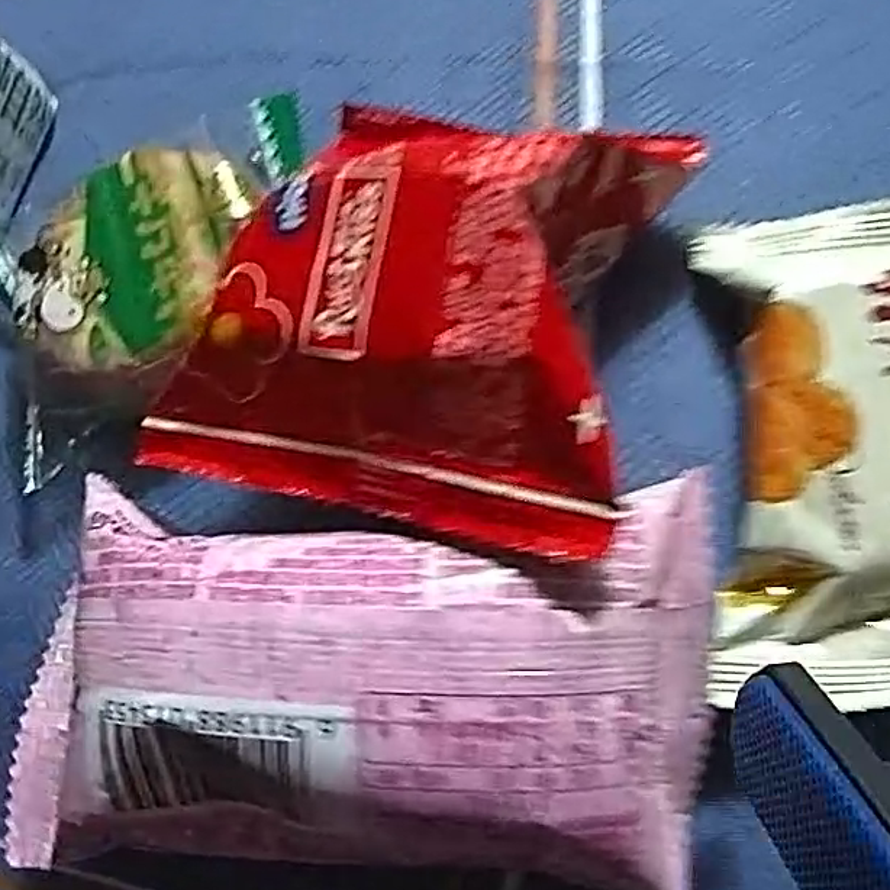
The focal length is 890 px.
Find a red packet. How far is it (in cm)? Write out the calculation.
Position in the image: (392, 352)
Edges: (370, 510), (462, 128)
Span in pixels = sqrt((462 - 370)^2 + (510 - 128)^2) = 393 px
Actual span ≈ 5.6 cm
Distance from the camera = focal length * actual span / span in pixels = 890 * 5.6 / 393 = 12.7 cm
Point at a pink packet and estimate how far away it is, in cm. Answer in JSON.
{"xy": [383, 699], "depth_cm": 10.8}
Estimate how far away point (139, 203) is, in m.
0.166
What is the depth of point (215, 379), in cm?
13.3
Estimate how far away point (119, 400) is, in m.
0.157
